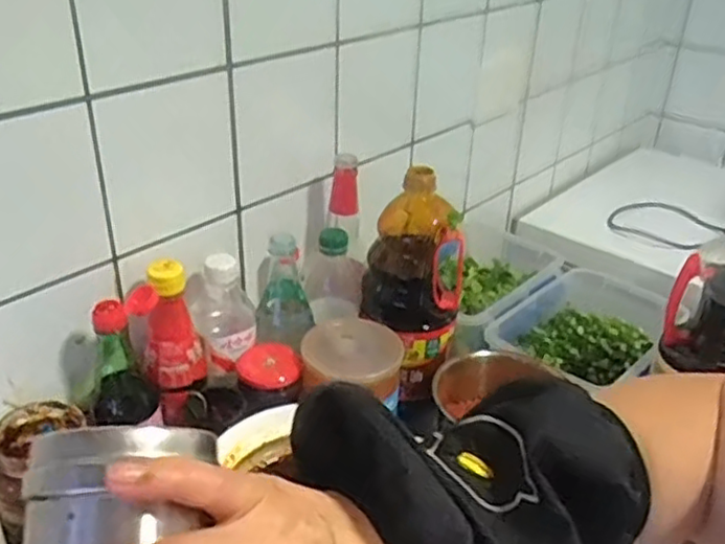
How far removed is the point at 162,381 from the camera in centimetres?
69.5

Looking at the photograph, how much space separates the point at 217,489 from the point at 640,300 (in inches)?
39.59

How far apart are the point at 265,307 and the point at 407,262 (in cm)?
16.3

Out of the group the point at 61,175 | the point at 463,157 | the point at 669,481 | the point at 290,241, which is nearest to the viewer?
the point at 669,481

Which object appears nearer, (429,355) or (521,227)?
(429,355)

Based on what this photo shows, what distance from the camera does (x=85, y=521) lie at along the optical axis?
0.745 feet

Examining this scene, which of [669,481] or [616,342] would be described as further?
[616,342]

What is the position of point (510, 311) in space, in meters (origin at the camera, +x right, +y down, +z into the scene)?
(0.201, 0.054, 0.984)

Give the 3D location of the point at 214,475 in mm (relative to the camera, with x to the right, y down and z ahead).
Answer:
(-46, 64, 224)

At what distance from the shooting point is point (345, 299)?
0.846 meters

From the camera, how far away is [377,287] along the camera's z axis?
82.4cm

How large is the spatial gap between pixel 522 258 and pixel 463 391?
18.08 inches

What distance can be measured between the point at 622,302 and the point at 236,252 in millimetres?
638

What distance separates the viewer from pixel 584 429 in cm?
29.9

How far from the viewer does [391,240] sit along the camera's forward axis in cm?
78.9

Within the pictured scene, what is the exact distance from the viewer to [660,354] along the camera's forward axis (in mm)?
833

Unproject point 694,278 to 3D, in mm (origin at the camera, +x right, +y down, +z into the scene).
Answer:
(359, 7, 785)

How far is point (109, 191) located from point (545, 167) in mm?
1065

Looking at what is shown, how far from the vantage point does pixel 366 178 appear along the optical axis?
1.043 metres

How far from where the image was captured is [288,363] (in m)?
0.738

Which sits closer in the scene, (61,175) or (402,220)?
(61,175)

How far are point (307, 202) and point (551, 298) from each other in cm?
40.9

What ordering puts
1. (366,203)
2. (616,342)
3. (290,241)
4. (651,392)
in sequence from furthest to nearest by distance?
(366,203) > (616,342) > (290,241) > (651,392)
